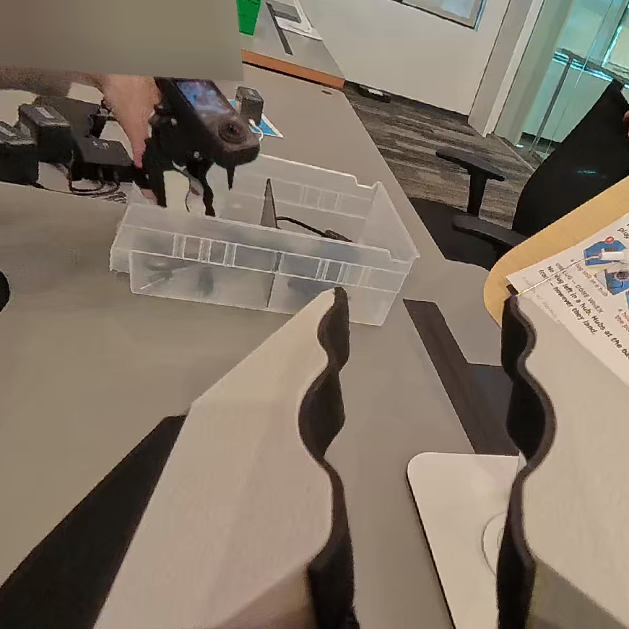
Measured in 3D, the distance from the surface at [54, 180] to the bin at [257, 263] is 45.9 cm.
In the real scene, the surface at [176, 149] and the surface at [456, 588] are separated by 47.7 cm, point to point.
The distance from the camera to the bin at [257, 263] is 61.3 cm.
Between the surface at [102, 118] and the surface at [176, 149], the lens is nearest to the surface at [176, 149].
